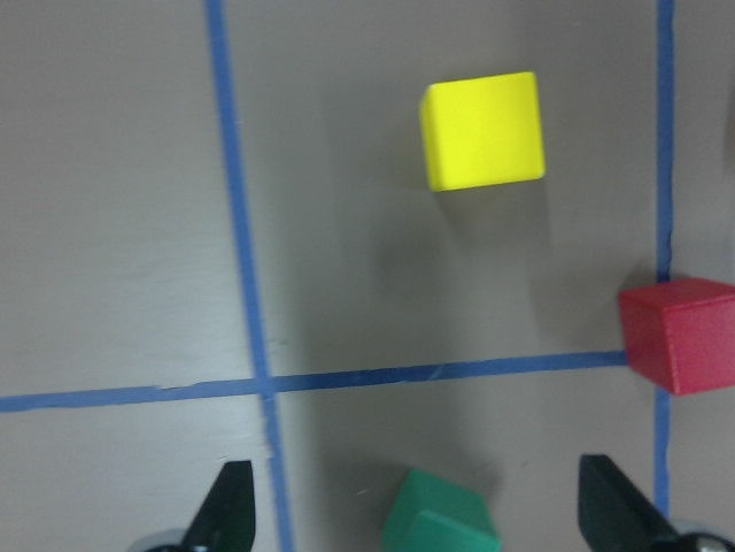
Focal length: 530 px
tool tip to the green cube near (438,516) along axis (mm): 114
the red block offset left or right of the gripper (mm; use signs: + is right): 142
measured fingertip distance to the yellow cube near (480,123) (mm): 163
shift to point the fingers at the green cube near (438,516) (mm; count right and down as positive): 23, 83
